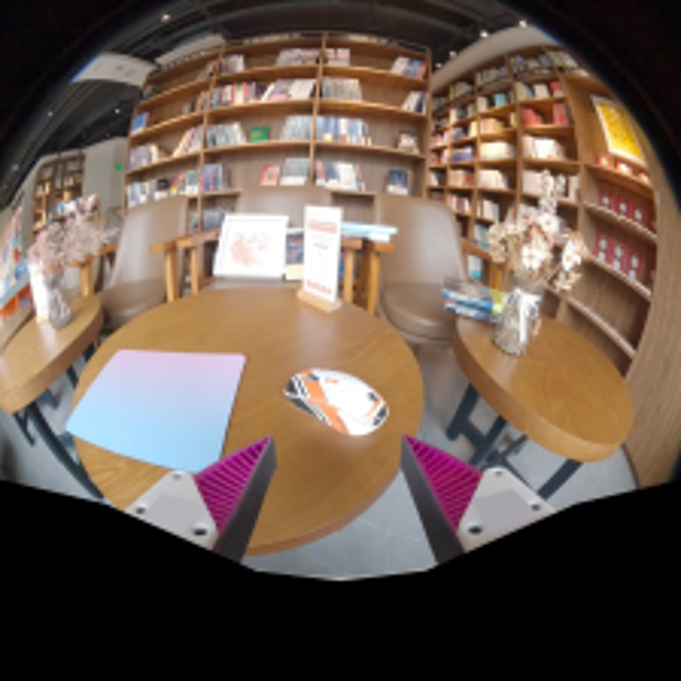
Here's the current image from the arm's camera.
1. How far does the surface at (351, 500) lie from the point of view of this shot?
21.2 cm
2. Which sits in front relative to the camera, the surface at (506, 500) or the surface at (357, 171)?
the surface at (506, 500)
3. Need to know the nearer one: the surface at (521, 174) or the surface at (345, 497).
the surface at (345, 497)
